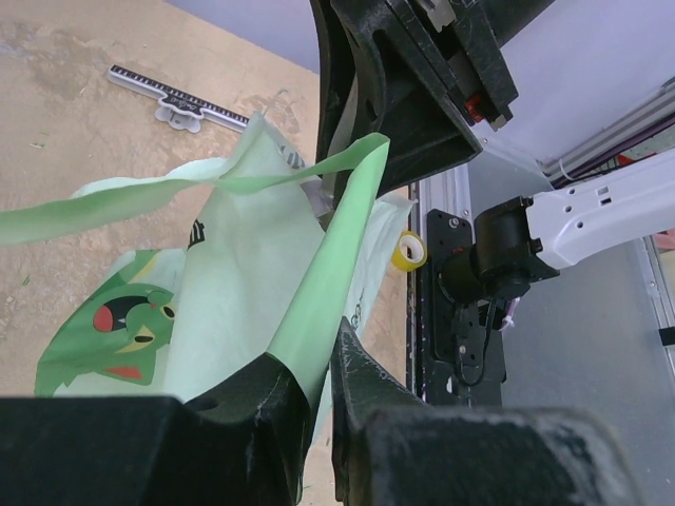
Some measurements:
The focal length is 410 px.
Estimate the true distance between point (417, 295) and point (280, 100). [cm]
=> 29.4 cm
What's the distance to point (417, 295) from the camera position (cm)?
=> 49.5 cm
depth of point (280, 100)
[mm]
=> 510 mm
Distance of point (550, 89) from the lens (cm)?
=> 60.1 cm
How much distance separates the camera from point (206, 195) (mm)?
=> 414 mm
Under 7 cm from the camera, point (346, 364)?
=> no
